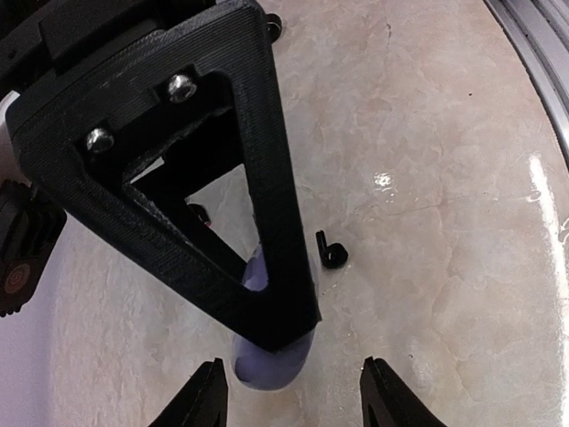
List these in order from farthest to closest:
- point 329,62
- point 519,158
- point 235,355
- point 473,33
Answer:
point 329,62 > point 473,33 > point 519,158 > point 235,355

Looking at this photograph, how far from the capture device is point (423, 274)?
0.178 m

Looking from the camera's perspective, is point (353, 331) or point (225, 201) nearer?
point (353, 331)

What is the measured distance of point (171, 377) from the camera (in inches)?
10.27

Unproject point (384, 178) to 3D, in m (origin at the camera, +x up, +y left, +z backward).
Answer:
(0.024, -0.068, -0.214)

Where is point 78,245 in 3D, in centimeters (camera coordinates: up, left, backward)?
(-5.4, 35.3, -47.6)

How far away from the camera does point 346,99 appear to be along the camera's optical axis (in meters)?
0.256

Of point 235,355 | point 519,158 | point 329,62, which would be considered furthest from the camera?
point 329,62

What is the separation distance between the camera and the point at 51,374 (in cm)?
42.3

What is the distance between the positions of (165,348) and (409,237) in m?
0.239

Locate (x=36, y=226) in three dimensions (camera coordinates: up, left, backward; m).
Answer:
(-0.005, 0.089, -0.092)

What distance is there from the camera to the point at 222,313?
0.073m

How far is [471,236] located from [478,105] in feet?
0.310

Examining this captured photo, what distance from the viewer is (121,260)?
371 millimetres

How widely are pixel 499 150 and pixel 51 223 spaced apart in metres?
0.241

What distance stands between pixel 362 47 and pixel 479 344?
0.847 ft

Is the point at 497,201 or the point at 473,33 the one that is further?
the point at 473,33

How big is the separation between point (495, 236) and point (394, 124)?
0.109 metres

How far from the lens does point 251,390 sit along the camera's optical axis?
0.214m

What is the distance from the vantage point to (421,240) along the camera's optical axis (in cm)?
18.6

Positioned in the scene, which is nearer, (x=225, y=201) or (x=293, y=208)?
(x=293, y=208)

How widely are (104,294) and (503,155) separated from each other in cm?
44.9

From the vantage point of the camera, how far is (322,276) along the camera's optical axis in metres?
0.215
